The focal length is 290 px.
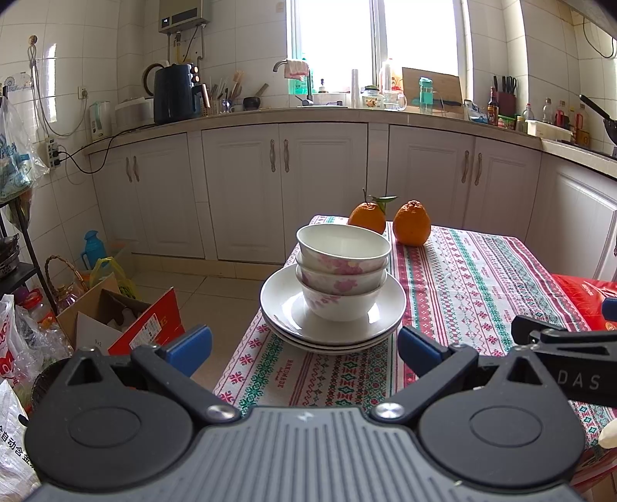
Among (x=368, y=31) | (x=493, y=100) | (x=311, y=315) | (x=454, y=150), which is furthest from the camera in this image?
(x=368, y=31)

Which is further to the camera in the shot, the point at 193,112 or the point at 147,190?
the point at 147,190

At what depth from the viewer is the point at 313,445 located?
0.045 m

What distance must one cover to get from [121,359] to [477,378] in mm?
123

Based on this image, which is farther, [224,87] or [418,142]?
[224,87]

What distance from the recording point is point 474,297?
0.408m

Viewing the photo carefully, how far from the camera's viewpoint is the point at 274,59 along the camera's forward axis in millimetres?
1361

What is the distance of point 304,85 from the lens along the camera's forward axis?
1.390 metres

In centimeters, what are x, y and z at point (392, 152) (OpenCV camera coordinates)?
(35.3, -44.0, 108.3)

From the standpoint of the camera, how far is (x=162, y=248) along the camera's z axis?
1.526 m

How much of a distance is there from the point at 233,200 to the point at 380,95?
2.840 feet

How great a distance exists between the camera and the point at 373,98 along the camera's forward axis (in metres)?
1.299

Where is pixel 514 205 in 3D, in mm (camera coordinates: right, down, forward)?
(962, -253, 1057)

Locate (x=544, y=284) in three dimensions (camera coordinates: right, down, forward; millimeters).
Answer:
(475, 49, 424)

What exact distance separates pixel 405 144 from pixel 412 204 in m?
0.657

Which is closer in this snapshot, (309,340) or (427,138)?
(309,340)

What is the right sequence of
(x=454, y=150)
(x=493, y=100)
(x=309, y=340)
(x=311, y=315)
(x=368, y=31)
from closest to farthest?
(x=309, y=340)
(x=311, y=315)
(x=454, y=150)
(x=493, y=100)
(x=368, y=31)

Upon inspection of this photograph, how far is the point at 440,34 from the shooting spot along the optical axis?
46.71 inches

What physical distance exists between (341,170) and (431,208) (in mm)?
428

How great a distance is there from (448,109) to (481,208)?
59.9 centimetres

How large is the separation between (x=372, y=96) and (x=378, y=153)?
0.464 metres

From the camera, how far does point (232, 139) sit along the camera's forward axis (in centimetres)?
116.2

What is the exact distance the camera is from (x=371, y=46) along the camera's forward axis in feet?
4.322
